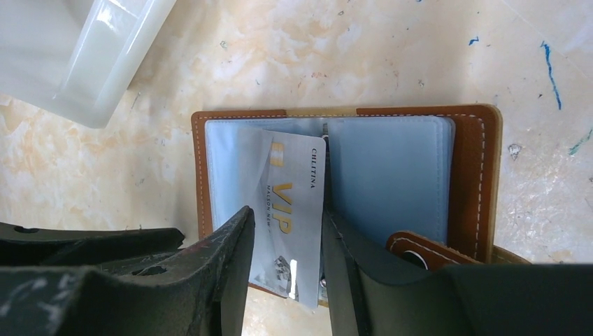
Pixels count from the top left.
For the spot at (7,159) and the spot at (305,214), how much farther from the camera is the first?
The spot at (7,159) is more remote from the camera than the spot at (305,214) by 16.9 cm.

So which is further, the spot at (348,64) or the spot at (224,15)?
Of the spot at (348,64) and the spot at (224,15), the one with the larger depth is the spot at (224,15).

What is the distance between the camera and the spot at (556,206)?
In camera coordinates, the spot at (556,206) has a depth of 11.2 cm.

